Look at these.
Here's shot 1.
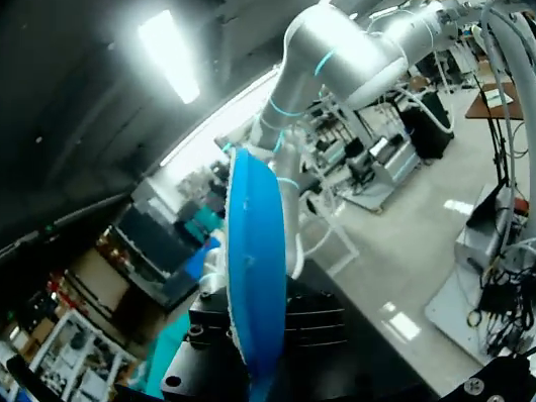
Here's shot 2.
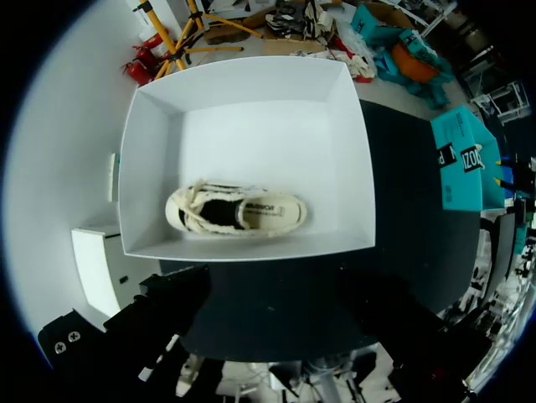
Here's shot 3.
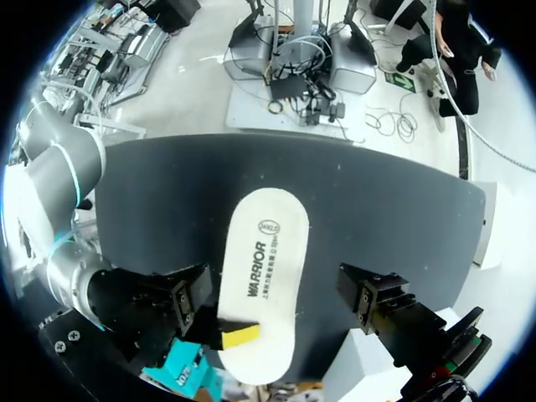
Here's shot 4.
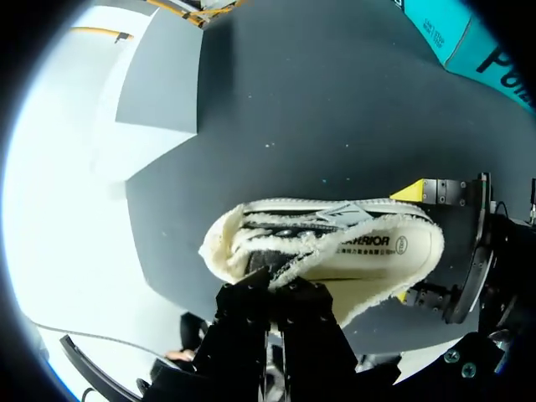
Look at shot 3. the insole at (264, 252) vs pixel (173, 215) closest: insole at (264, 252)
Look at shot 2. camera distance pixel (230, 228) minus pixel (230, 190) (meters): -0.04
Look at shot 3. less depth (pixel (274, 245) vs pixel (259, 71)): pixel (274, 245)
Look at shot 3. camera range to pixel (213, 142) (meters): 0.29
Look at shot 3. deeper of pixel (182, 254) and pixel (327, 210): pixel (182, 254)
